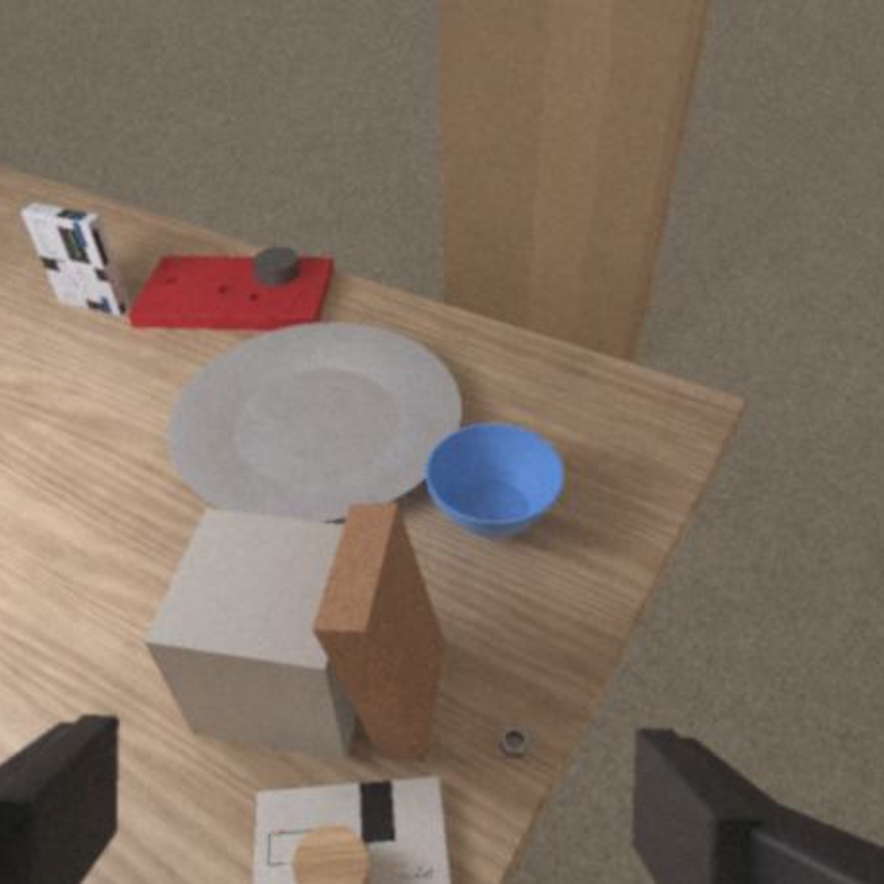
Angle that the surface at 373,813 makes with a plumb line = 90°
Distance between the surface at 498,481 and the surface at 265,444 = 19.8 centimeters
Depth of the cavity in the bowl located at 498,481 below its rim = 4.1 centimeters
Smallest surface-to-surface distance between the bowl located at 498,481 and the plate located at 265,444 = 1.0 centimeters
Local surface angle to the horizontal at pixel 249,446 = 0°
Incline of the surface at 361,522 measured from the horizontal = 10°
